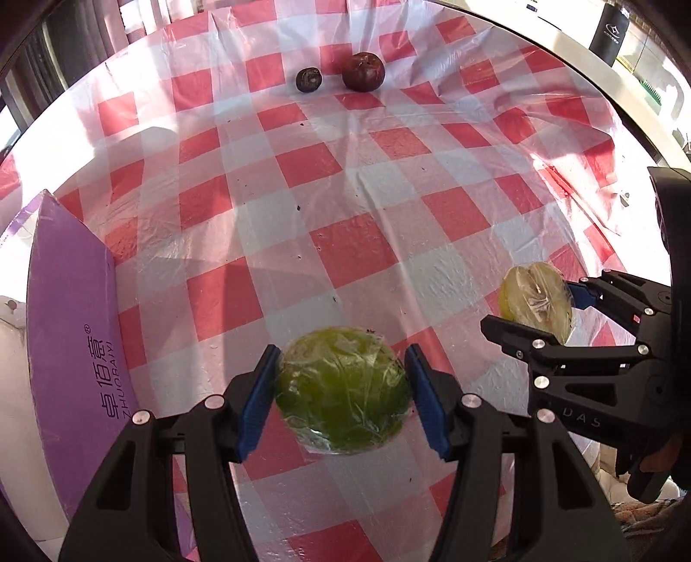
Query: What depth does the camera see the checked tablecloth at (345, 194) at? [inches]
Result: roughly 9.4 in
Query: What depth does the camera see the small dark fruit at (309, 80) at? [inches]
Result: roughly 11.7 in
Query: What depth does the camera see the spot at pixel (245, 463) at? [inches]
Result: roughly 5.8 in
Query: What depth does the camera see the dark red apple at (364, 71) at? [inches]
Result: roughly 11.3 in
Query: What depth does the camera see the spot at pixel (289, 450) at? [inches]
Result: roughly 6.1 in
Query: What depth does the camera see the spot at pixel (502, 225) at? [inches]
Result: roughly 9.3 in
